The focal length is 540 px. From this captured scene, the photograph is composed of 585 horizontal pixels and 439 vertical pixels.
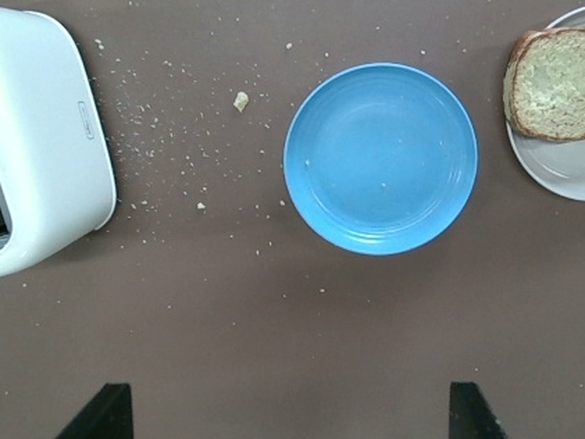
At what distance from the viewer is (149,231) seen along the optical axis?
1.980 ft

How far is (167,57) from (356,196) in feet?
0.797

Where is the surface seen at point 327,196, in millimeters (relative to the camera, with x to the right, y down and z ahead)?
(38, -25, 573)

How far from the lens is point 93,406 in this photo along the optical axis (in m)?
0.140

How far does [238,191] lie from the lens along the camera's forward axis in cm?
58.5

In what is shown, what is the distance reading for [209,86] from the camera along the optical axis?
0.557 m

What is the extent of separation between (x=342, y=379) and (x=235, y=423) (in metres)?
0.140

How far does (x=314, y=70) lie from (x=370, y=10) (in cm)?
8.1

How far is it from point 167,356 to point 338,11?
42.9 cm

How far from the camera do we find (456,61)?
0.533 metres

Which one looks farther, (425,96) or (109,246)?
(109,246)

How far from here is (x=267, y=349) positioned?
0.632 m

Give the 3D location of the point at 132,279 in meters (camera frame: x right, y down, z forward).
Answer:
(-0.178, 0.067, 0.620)

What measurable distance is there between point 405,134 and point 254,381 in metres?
0.334

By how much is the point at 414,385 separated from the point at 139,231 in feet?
1.186

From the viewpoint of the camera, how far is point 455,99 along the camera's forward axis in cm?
51.8

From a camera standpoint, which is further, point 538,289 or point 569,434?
point 569,434

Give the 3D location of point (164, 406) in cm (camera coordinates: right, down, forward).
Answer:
(-15.1, 22.1, 66.1)

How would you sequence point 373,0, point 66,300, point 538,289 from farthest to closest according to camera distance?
point 66,300 → point 538,289 → point 373,0

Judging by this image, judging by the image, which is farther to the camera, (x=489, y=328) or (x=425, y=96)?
(x=489, y=328)

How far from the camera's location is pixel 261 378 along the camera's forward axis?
25.31 inches

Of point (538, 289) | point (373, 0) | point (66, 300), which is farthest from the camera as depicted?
point (66, 300)

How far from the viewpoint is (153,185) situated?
0.589 m
